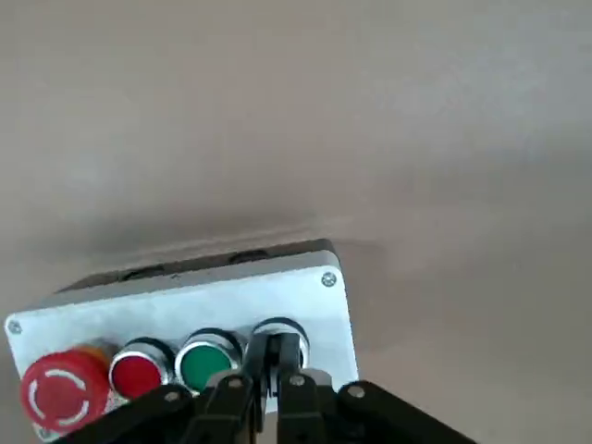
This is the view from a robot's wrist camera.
- Let me know the depth of the control box at column 190, row 314. Give it in cm. Use a full sentence.
- The z-distance from the camera to the control box at column 190, row 314 is 16.9 centimeters.
- Between the point at column 68, row 425 and the point at column 440, row 18, which is further from where the shot was taken? Use a full sentence.
- Between the point at column 440, row 18 and the point at column 68, row 425, the one lying at greater depth is the point at column 440, row 18.
- Depth of the point at column 535, row 338 from the viewer in cm? Use a full sentence.
- The point at column 535, row 338 has a depth from the camera of 23.6 centimeters.
